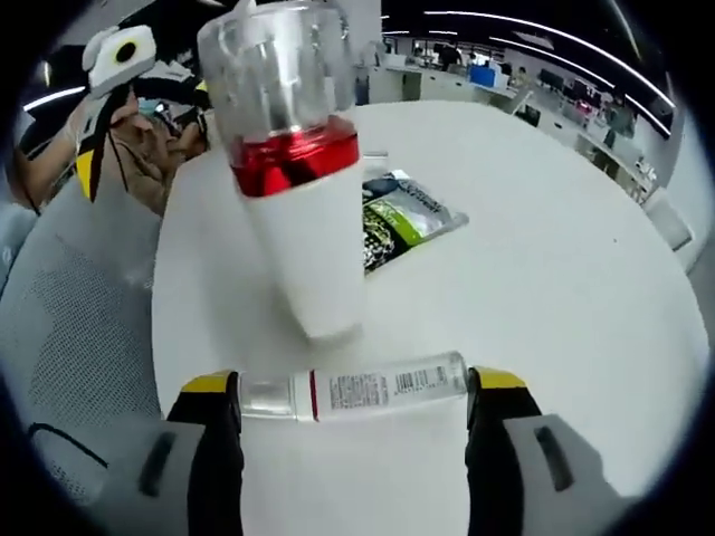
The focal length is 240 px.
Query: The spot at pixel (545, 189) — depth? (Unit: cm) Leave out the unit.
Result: 27.7
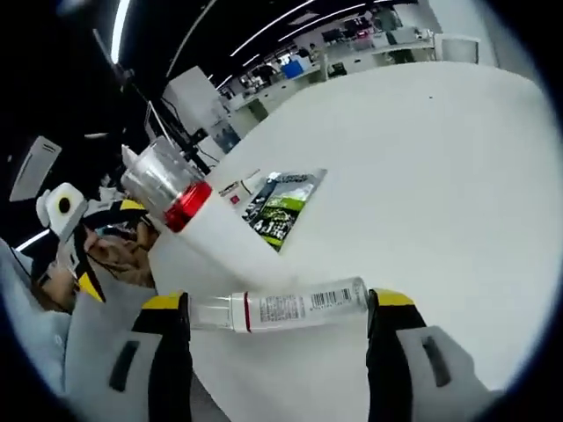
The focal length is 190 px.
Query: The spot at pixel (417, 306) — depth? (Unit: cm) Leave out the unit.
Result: 9.5
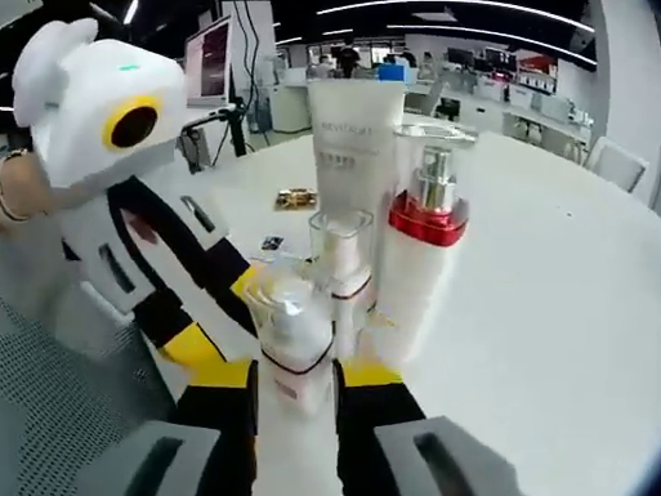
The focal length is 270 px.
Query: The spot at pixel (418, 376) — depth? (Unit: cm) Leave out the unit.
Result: 18.4
